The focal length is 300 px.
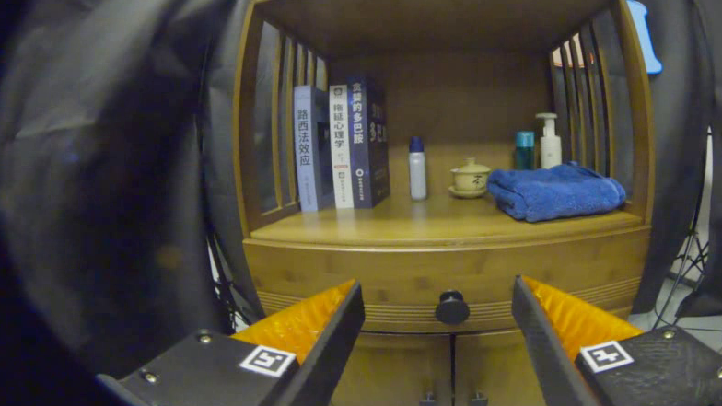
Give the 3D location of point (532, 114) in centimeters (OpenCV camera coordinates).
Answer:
(38.7, -23.1, 58.1)

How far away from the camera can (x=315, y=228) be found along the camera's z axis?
41.6cm

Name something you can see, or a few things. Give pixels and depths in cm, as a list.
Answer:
- drawer knob [451,307]: 28.9 cm
- worktop [434,224]: 39.8 cm

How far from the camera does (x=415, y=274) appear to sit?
0.33 meters

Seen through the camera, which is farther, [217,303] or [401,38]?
[217,303]

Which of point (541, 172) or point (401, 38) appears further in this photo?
point (401, 38)

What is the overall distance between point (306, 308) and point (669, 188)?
1025 mm

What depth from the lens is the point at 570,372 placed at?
5.7 centimetres

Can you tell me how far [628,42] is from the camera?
224 millimetres

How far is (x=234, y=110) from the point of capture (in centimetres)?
36.6

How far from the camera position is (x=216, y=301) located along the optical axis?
749mm

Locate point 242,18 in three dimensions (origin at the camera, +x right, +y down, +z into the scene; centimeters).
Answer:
(-36.8, -53.9, 63.0)

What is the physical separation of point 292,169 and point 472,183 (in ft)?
1.09

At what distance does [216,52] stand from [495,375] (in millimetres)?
994

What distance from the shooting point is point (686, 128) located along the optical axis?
47.4cm

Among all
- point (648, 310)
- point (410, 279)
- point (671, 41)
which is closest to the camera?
point (410, 279)

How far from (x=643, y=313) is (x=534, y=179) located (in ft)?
3.48

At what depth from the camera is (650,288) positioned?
26.38 inches
